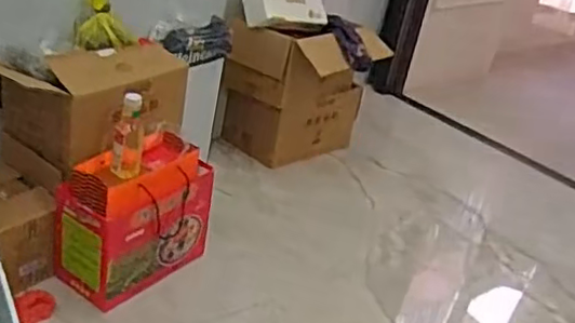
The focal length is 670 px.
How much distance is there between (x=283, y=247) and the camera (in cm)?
202.5

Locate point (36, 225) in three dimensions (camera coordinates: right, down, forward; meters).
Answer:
(-0.616, 0.155, 1.580)

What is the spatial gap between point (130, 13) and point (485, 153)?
1.39m

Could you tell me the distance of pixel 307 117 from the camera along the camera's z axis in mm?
2398

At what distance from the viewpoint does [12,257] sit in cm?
148.3

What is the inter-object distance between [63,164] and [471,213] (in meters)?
1.38

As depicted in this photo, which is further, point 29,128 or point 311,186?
point 311,186

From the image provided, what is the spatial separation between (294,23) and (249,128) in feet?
1.27

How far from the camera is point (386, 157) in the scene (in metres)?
2.65

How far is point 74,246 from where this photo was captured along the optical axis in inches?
61.69

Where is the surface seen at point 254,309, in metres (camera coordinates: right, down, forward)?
(-0.084, 0.376, 1.702)

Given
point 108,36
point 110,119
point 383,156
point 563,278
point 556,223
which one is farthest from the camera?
point 383,156

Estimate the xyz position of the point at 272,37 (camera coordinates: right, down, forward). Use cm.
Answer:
(-5.2, -39.9, 221.4)

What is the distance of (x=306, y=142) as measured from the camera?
97.32 inches

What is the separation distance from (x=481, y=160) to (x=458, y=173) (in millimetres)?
89

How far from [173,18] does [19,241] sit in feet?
2.91

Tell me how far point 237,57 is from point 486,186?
1.00 metres

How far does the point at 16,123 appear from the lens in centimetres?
161.8

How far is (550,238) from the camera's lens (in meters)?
2.26

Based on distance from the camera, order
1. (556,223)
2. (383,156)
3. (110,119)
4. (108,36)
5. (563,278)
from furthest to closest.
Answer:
1. (383,156)
2. (556,223)
3. (563,278)
4. (108,36)
5. (110,119)

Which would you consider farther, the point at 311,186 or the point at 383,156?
the point at 383,156

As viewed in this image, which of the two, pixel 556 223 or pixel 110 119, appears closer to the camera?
pixel 110 119

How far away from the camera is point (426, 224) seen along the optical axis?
225.1 centimetres
